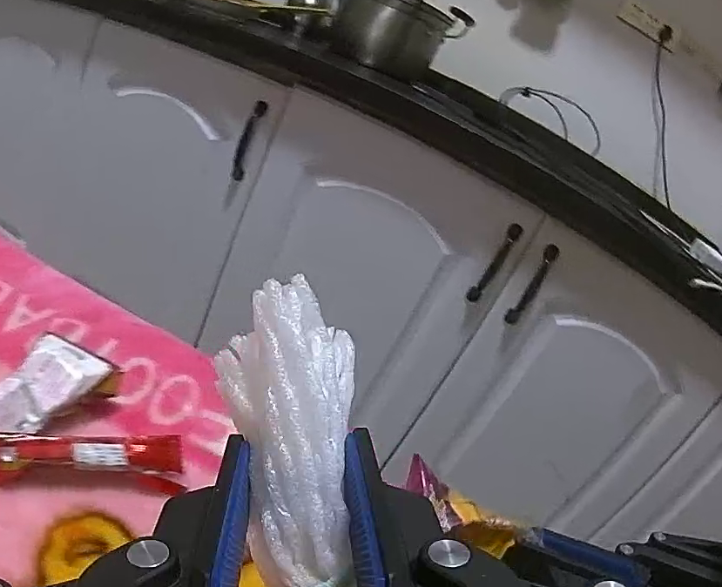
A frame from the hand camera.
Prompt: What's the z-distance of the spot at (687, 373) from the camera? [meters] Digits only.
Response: 0.683

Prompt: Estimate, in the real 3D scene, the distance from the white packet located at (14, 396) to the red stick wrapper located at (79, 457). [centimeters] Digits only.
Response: 4.9

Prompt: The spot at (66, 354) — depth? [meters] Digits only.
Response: 0.260

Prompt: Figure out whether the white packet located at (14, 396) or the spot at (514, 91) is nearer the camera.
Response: white packet located at (14, 396)

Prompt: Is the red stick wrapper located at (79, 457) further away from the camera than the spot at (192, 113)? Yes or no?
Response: no

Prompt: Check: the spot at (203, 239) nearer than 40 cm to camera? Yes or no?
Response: no

